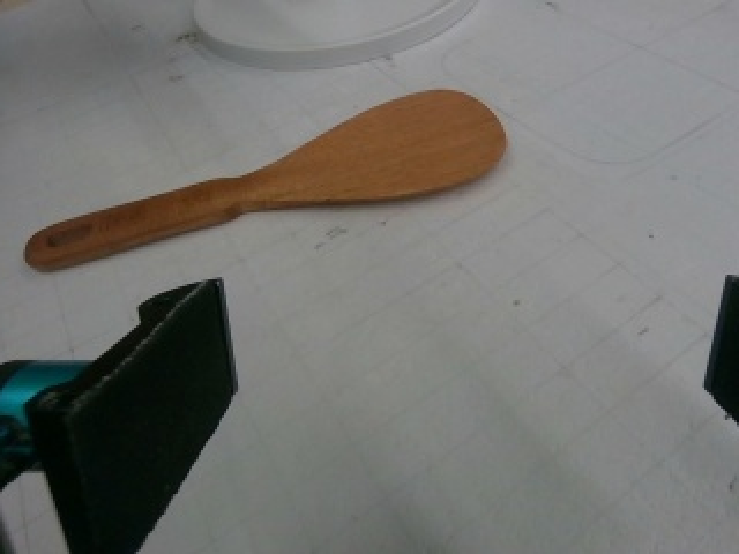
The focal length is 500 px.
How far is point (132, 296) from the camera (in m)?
0.21
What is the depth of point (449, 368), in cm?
17.2
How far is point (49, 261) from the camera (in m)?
0.21
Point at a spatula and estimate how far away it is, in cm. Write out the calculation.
Location: (308, 174)
Endpoints: (27, 256), (500, 121)
Span in the image = √((500 - 27)² + (256 - 121)²) = 492 px
Actual span ≈ 22.1 cm
Depth = focal length · actual span / span in the image = 500 · 22.1 / 492 = 22.5 cm
